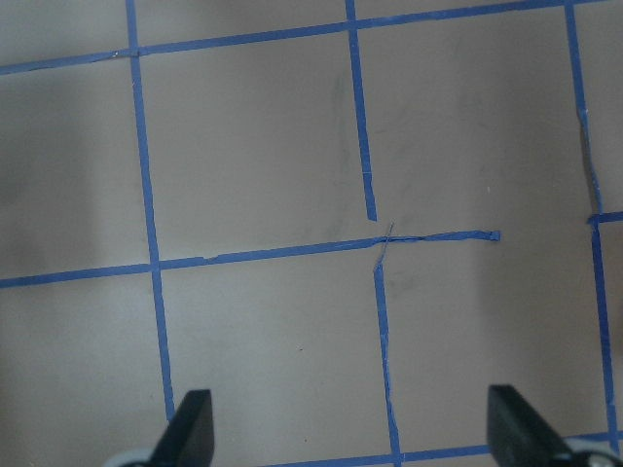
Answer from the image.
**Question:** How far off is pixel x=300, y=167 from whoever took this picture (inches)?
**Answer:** 19.5 in

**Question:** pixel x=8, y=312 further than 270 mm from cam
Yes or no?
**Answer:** Yes

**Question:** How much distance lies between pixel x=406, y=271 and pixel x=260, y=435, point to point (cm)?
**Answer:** 24.3 cm

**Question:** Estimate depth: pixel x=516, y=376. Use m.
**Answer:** 0.495 m

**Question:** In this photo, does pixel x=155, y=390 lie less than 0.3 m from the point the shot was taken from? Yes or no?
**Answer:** No

